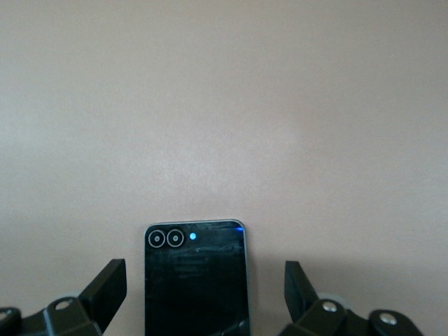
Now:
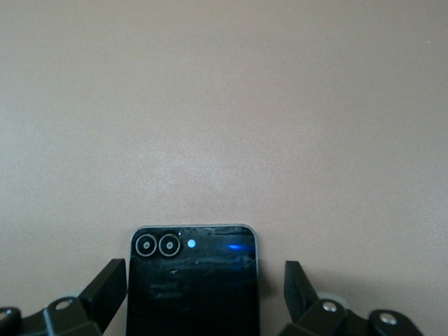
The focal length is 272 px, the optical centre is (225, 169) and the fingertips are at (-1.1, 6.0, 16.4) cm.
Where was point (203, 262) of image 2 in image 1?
[202, 250]
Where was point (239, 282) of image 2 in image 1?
[232, 266]
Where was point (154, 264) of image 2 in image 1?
[163, 254]
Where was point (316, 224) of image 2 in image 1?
[294, 216]
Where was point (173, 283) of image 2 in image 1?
[180, 268]
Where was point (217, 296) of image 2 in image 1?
[214, 276]
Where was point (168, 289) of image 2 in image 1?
[176, 273]
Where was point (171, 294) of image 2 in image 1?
[178, 277]
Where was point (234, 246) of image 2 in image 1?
[226, 237]
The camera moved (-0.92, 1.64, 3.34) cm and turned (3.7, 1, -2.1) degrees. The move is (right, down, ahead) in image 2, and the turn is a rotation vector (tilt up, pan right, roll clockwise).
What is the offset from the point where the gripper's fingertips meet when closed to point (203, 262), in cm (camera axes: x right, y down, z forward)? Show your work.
Match in image 1: (202, 250)
Lens distortion: small
Without the rotation = (202, 250) rotated by (-3.7, -1, 2.1) degrees = (193, 269)
Parallax in x = 193 − 203 = -10 px
Pixels from centre = 193 − 225 = -32 px
Depth = (focal length × move right − pixels from centre × move ahead) ÷ parallax = (272 × (-0.92) − (-32) × 3.34) ÷ (-10) = (-250.24 − (-106.88)) ÷ (-10) = -143.36 ÷ (-10) = 14.3 cm
Right of the camera = (x − centre x) × depth ÷ focal length = (203 − 225) × 14.3 ÷ 272 = -1.2 cm
Down from the camera = (y − centre y) × depth ÷ focal length = (262 − 169) × 14.3 ÷ 272 = 4.9 cm
From the fingertips = (right, down, depth) − fingertips = (-1.2, 4.9, 14.3) − (-1.1, 6.0, 16.4) = (-0.1, -1.1, -2.1) cm
Would the fingertips close on that exact spot? maybe
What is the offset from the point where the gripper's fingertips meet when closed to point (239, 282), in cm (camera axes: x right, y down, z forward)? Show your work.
Match in image 1: (232, 266)
Lens distortion: small
Without the rotation = (232, 266) rotated by (-3.7, -1, 2.1) degrees = (223, 286)
Parallax in x = 223 − 239 = -16 px
Pixels from centre = 223 − 225 = -2 px
Depth = (focal length × move right − pixels from centre × move ahead) ÷ parallax = (272 × (-0.92) − (-2) × 3.34) ÷ (-16) = (-250.24 − (-6.68)) ÷ (-16) = -243.56 ÷ (-16) = 15.2 cm
Right of the camera = (x − centre x) × depth ÷ focal length = (239 − 225) × 15.2 ÷ 272 = 0.8 cm
Down from the camera = (y − centre y) × depth ÷ focal length = (282 − 169) × 15.2 ÷ 272 = 6.3 cm
From the fingertips = (right, down, depth) − fingertips = (0.8, 6.3, 15.2) − (-1.1, 6.0, 16.4) = (1.9, 0.3, -1.2) cm
Would the fingertips close on that exact spot? yes
